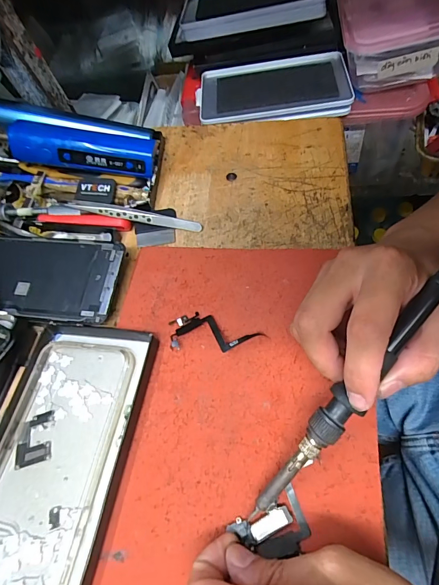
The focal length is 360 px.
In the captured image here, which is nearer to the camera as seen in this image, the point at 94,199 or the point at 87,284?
the point at 87,284

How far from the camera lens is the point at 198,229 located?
1.123 ft

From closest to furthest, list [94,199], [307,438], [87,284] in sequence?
[307,438] → [87,284] → [94,199]

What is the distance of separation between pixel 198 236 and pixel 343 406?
0.658 feet

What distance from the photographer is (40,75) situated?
0.347 m

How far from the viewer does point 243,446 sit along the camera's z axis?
0.252 meters

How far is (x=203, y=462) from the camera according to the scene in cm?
25.3

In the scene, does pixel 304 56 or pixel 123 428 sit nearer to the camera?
pixel 123 428

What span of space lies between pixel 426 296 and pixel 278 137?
0.247 meters

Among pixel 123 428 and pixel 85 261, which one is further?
pixel 85 261

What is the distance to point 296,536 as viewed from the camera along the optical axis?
22.3cm

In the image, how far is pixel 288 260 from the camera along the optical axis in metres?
0.305

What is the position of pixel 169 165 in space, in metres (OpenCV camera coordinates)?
(-0.053, -0.140, 0.387)

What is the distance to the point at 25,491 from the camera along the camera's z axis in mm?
267

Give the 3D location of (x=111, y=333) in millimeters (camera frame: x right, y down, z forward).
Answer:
(-87, 32, 308)

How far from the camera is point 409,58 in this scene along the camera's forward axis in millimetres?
364

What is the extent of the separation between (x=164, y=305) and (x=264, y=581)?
0.628 feet

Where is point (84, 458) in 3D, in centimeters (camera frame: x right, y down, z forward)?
(-9.1, 11.3, 26.6)

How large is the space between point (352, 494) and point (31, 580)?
0.660 ft

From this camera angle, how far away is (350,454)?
0.773 ft

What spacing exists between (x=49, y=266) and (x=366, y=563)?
1.006ft

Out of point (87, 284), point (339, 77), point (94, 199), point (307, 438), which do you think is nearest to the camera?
point (307, 438)

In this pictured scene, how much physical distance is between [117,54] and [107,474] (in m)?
0.635
